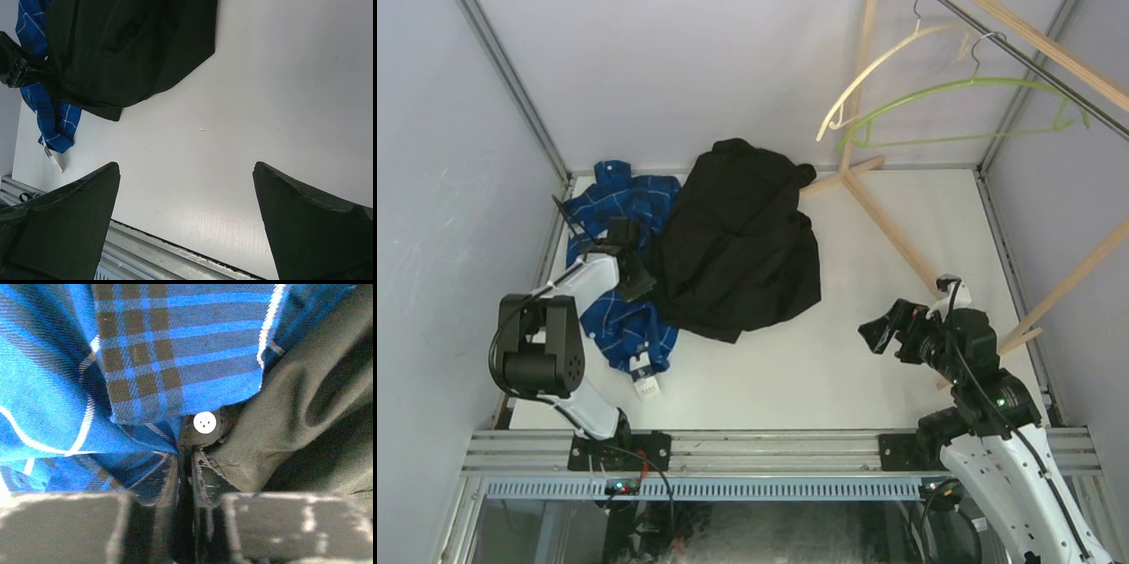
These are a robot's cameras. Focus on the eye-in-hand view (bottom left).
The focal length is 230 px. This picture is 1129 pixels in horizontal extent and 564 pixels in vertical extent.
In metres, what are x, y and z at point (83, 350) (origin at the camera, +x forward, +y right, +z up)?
(0.094, -0.044, 0.031)

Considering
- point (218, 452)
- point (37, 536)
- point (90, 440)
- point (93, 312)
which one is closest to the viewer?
point (37, 536)

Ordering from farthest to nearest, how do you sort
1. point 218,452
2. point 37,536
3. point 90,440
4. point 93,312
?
point 218,452, point 90,440, point 93,312, point 37,536

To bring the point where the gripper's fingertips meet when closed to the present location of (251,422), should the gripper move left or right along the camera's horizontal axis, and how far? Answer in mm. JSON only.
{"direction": "right", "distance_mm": 35}

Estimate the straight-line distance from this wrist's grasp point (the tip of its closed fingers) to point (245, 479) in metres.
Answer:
0.04

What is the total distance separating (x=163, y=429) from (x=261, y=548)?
9.1cm

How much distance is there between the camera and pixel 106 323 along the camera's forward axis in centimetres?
8.0

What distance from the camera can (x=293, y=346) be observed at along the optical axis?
10.7 centimetres

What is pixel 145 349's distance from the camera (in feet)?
0.29

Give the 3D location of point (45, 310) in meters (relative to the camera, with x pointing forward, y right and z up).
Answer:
(0.084, -0.054, 0.043)

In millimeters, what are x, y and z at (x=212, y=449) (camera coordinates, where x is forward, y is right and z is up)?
(123, 13, -13)

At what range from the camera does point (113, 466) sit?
0.410 ft

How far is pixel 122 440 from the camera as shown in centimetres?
10.8

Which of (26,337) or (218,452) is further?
(218,452)

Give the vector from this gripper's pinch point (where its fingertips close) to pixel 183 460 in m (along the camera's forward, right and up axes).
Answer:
(-0.028, 0.000, 0.000)

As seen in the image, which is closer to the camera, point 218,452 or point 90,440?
point 90,440

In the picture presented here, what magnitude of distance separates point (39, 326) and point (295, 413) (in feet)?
0.38

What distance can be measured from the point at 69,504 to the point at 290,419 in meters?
0.11

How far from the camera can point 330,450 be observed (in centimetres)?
11.6

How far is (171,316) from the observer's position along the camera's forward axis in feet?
0.28

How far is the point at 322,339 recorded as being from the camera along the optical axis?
97 millimetres

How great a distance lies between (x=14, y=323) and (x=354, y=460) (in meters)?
0.15

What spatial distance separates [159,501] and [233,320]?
0.07m

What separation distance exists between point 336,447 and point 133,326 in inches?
4.36

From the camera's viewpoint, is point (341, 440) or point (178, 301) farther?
point (341, 440)

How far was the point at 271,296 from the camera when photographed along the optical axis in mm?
88
